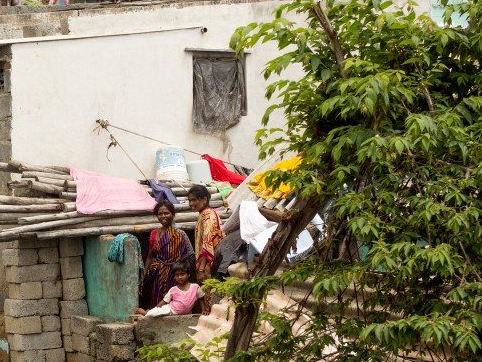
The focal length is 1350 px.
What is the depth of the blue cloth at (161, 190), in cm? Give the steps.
Edge pixels: (147, 181), (179, 203)
Real size ≈ 39.3 cm
Size in pixels = sqrt((179 - 147)^2 + (203 - 181)^2) = 39 px
Depth = focal length * real size / size in pixels = 1350 * 39.3 / 39 = 1360.4 cm
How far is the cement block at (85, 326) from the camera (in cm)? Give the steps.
Edge pixels: (70, 322), (103, 322)
Real size ≈ 32.1 cm
Size in pixels = 103 - 70 = 33 px
Depth = focal length * real size / size in pixels = 1350 * 32.1 / 33 = 1313.2 cm
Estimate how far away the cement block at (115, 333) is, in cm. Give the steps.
Edge pixels: (96, 334), (134, 334)
Real size ≈ 35.4 cm
Size in pixels = 134 - 96 = 38 px
Depth = focal length * real size / size in pixels = 1350 * 35.4 / 38 = 1257.6 cm
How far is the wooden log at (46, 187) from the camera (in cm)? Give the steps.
Edge pixels: (27, 183), (63, 191)
Real size ≈ 36.4 cm
Size in pixels = sqrt((63 - 27)^2 + (191 - 183)^2) = 37 px
Depth = focal length * real size / size in pixels = 1350 * 36.4 / 37 = 1328.1 cm
